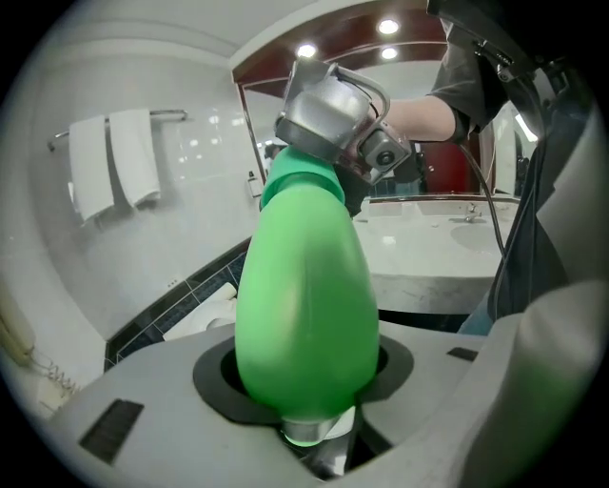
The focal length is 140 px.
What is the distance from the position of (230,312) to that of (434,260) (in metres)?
0.816

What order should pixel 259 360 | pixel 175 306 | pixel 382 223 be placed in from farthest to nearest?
pixel 382 223 > pixel 175 306 > pixel 259 360

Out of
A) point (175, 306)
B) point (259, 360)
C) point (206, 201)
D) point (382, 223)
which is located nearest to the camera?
point (259, 360)

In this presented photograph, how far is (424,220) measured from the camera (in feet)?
2.300

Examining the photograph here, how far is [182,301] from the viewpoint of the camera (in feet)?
1.709

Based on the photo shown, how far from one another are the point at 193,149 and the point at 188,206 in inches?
11.51

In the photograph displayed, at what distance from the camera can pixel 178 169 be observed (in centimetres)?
48.9

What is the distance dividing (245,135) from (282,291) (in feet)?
3.546

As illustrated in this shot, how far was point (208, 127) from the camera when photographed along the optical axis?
571 mm

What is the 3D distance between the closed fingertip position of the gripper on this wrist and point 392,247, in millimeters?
618

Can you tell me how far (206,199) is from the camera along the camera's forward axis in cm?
63.0

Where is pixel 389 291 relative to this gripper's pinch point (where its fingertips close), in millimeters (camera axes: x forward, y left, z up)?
(374, -327, -133)

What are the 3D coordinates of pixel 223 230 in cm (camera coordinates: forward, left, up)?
(71.7, 42.4, 6.6)

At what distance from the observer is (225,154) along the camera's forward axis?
68.5 cm

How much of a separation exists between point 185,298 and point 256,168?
2.872 feet

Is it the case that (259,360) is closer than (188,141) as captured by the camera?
Yes

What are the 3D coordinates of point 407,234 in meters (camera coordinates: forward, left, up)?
(0.628, -0.532, 0.037)

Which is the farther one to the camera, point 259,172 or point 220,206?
point 259,172

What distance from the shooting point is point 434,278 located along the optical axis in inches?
14.78

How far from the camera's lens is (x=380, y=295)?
51.6 cm

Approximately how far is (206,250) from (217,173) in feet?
1.334

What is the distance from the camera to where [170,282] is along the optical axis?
485mm

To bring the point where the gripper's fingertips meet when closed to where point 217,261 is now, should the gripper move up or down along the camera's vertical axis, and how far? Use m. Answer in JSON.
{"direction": "down", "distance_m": 0.048}

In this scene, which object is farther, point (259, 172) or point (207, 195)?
point (259, 172)

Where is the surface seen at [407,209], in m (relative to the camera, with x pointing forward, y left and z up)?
(0.803, -0.691, 0.217)

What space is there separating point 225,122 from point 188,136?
0.894ft

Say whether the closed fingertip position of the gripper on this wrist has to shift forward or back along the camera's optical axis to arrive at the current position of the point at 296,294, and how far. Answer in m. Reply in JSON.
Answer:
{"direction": "back", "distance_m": 0.053}
